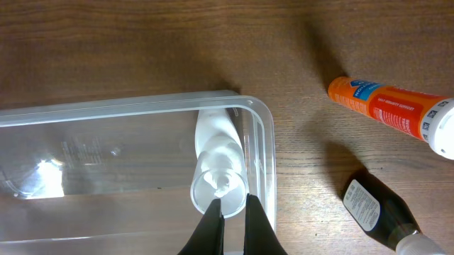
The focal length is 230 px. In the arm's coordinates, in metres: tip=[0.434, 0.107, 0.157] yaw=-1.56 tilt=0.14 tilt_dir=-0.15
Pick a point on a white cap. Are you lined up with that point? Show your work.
White cap: pixel (416, 244)
Going straight down, the gripper lands at: (222, 115)
Offset right in the image ≈ 0.160 m
Offset up in the image ≈ -0.088 m
Image right, in the arm's axes = (cos(yaw), sin(yaw)) = (cos(-1.56), sin(-1.56)) = (0.011, -1.000)
Image up, in the arm's axes = (-sin(yaw), cos(yaw)) = (1.000, 0.011)
Move = offset right × image right + offset up × image up = 0.160 × (0.011, -1.000) + (-0.088) × (1.000, 0.011) = (-0.086, -0.161) m
Target = tip + move = (0.434, 0.107) + (-0.086, -0.161) = (0.348, -0.054) m
Length of the move = √((-0.086)² + (-0.161)²) = 0.183 m
Lined up (within 0.02 m)? 0.183 ≥ 0.02, so no
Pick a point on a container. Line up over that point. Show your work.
Container: pixel (98, 155)
Going straight down, the gripper lands at: (222, 115)
Offset right in the image ≈ -0.145 m
Offset up in the image ≈ -0.048 m
Image right, in the arm's axes = (cos(yaw), sin(yaw)) = (cos(-1.56), sin(-1.56)) = (0.011, -1.000)
Image up, in the arm's axes = (-sin(yaw), cos(yaw)) = (1.000, 0.011)
Move = offset right × image right + offset up × image up = -0.145 × (0.011, -1.000) + (-0.048) × (1.000, 0.011) = (-0.050, 0.144) m
Target = tip + move = (0.434, 0.107) + (-0.050, 0.144) = (0.384, 0.251) m
Length of the move = √((-0.050)² + 0.144²) = 0.152 m
Lined up already (within 0.02 m)? 0.152 ≥ 0.02, so no
